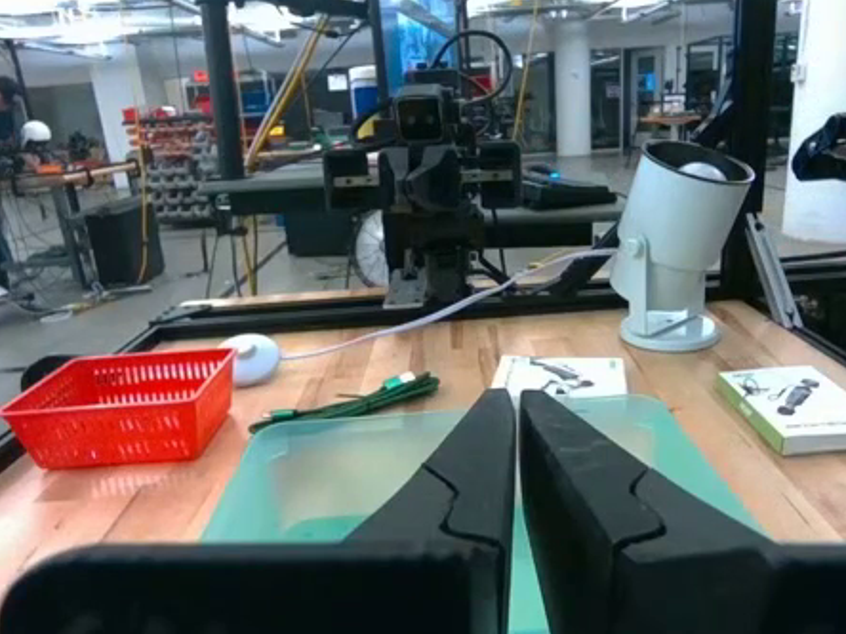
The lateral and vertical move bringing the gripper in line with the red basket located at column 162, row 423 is 20.4 centimeters to the left and 15.2 centimeters down.
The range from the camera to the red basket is 40.0 centimeters.
